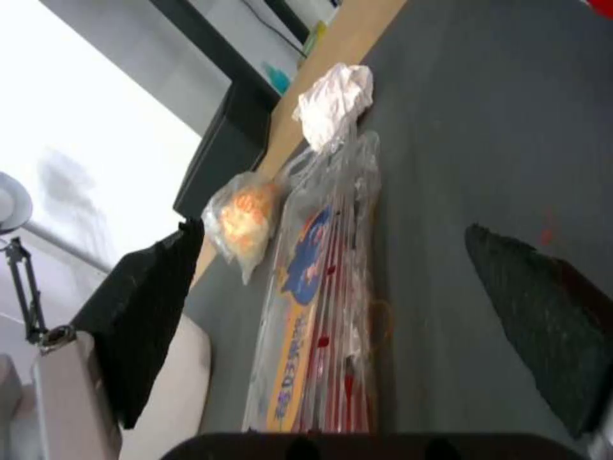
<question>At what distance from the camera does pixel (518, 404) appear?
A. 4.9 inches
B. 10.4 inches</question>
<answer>A. 4.9 inches</answer>
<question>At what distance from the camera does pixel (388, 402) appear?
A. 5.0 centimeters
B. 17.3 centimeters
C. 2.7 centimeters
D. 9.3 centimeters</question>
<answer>B. 17.3 centimeters</answer>
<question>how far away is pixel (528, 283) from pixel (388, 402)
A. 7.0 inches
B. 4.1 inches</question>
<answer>B. 4.1 inches</answer>
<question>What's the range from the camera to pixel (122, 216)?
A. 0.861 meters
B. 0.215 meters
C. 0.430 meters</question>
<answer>A. 0.861 meters</answer>
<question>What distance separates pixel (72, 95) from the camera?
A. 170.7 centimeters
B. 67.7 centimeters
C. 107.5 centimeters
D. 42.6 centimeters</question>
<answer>B. 67.7 centimeters</answer>
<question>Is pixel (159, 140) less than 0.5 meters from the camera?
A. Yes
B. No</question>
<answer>B. No</answer>
